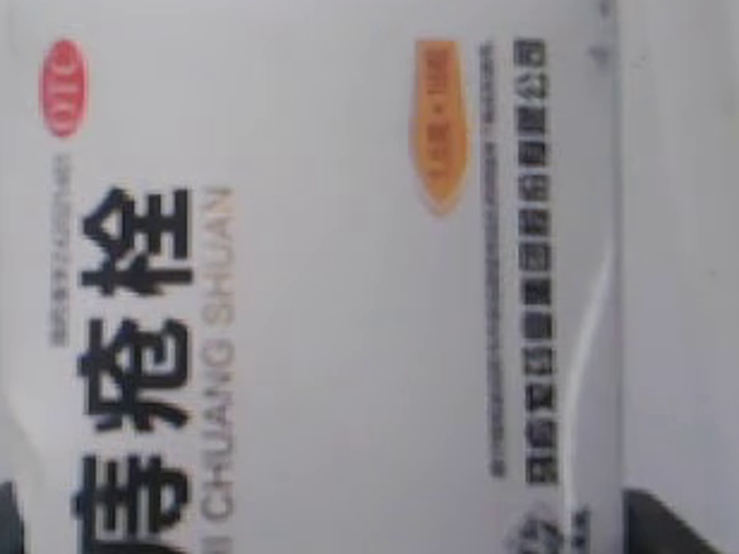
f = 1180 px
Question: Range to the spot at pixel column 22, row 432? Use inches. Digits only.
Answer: 3.7

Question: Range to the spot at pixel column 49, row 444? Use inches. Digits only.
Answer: 3.7

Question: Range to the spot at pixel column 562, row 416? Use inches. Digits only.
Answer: 3.8

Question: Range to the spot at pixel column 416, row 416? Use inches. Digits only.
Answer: 3.8

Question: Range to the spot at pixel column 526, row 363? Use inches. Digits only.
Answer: 3.8

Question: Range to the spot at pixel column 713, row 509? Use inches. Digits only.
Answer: 7.5

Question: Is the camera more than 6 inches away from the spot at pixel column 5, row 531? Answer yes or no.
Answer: No

